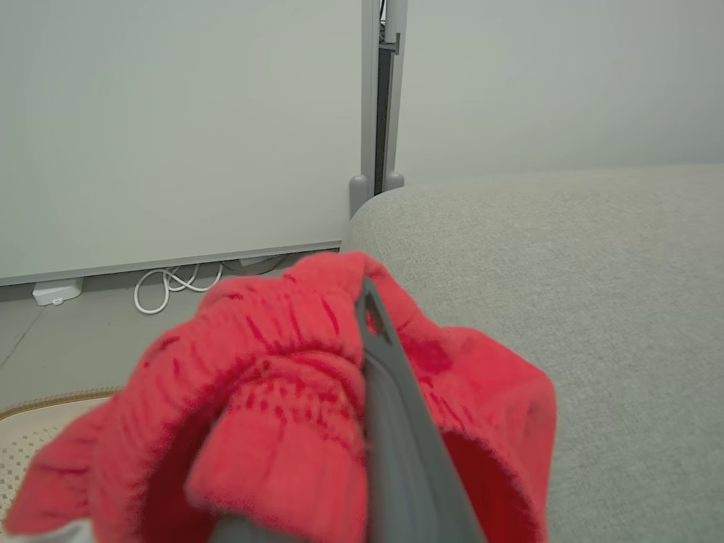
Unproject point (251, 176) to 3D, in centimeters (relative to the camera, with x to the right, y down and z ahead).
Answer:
(-22.3, -19.2, 72.7)

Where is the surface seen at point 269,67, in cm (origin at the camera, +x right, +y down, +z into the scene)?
(-16.0, -35.1, 61.8)

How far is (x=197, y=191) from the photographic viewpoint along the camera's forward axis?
724mm

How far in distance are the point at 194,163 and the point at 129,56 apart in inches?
7.68

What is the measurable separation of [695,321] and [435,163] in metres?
0.60

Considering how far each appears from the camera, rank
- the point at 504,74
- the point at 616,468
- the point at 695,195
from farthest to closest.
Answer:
1. the point at 504,74
2. the point at 695,195
3. the point at 616,468

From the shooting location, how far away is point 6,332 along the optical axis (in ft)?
2.38

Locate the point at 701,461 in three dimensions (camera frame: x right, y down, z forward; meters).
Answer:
(0.188, 0.105, 0.198)

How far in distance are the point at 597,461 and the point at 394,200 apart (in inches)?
13.50

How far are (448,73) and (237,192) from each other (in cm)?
46.9

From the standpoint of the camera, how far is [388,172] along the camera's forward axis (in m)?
0.79

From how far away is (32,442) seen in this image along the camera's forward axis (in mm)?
445

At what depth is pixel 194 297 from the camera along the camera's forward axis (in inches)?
32.23

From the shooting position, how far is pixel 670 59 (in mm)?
727

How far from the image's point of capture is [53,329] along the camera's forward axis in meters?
0.73

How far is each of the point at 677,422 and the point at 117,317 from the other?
2.972ft

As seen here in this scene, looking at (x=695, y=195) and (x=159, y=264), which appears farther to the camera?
(x=159, y=264)

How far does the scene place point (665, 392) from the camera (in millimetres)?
229

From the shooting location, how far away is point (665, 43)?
70.4 cm

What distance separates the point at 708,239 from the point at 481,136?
1.624ft

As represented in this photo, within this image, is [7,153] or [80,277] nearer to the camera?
[7,153]

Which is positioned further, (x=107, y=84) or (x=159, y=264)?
(x=159, y=264)

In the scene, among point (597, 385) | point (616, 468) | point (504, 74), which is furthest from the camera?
point (504, 74)
